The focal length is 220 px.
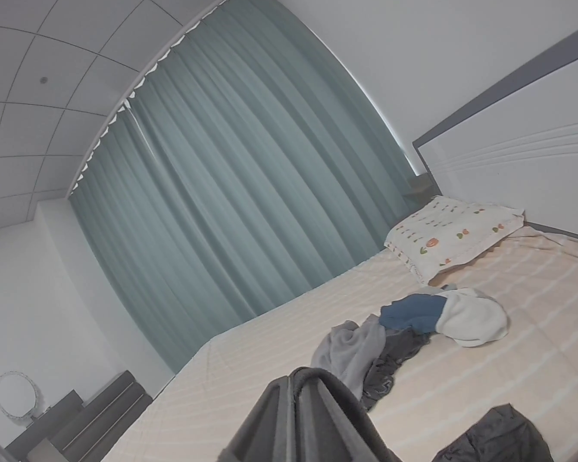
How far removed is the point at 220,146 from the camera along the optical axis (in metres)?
1.73

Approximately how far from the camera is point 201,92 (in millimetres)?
1689

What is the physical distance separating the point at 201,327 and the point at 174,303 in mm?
378

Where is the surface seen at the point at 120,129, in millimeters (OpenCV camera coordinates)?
(-1739, -1118, 1926)

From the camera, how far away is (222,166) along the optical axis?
1748mm

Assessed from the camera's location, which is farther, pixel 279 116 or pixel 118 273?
pixel 118 273

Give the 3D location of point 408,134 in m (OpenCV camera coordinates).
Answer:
(0.700, -0.586, 1.193)

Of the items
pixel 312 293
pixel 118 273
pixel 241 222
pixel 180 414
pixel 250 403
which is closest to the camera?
pixel 250 403

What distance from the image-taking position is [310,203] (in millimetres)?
1645

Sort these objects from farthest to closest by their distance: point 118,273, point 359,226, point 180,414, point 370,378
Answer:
point 118,273 > point 359,226 > point 180,414 > point 370,378

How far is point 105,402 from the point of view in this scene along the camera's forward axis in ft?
4.80

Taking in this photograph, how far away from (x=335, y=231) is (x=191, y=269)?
4.443ft

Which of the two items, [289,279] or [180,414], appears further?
[289,279]

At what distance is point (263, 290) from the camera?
1834mm

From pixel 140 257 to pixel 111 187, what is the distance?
85.3cm

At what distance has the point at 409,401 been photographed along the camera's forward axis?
334 millimetres

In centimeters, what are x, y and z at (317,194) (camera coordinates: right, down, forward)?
(20.3, -26.4, 162.6)

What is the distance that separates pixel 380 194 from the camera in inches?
61.21

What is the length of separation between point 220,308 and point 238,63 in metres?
2.13

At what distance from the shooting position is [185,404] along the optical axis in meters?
0.79

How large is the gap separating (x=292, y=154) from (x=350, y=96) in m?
0.60

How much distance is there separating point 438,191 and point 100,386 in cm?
359.6

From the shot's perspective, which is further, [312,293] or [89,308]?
[89,308]
